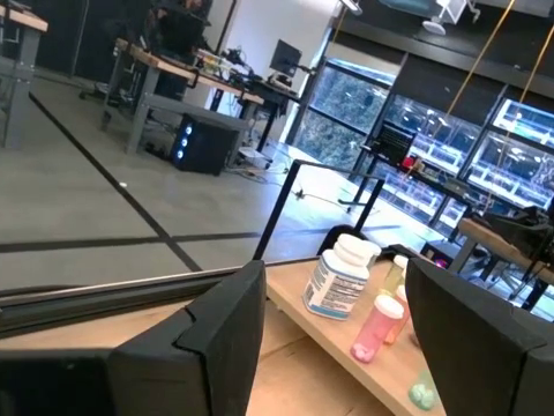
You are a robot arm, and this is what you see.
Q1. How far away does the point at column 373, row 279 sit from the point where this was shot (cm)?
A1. approximately 65.9 cm

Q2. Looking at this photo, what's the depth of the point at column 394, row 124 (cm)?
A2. approximately 450.3 cm

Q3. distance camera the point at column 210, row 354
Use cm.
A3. approximately 6.2 cm

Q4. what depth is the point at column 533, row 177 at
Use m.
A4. approximately 3.700 m

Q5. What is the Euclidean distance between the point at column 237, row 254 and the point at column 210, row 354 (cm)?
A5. approximately 237.3 cm

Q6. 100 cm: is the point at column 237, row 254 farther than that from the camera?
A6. yes

